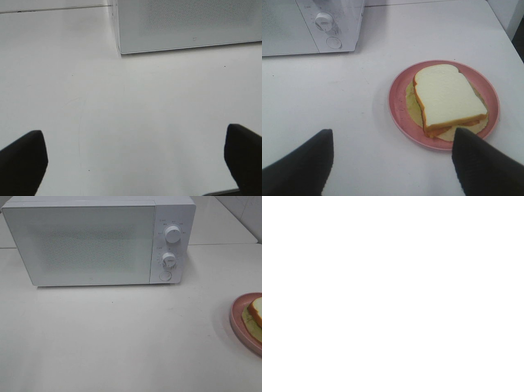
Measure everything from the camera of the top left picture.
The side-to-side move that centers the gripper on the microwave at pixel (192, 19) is 12.5 centimetres right.
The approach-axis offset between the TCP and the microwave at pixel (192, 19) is 40.3 centimetres.
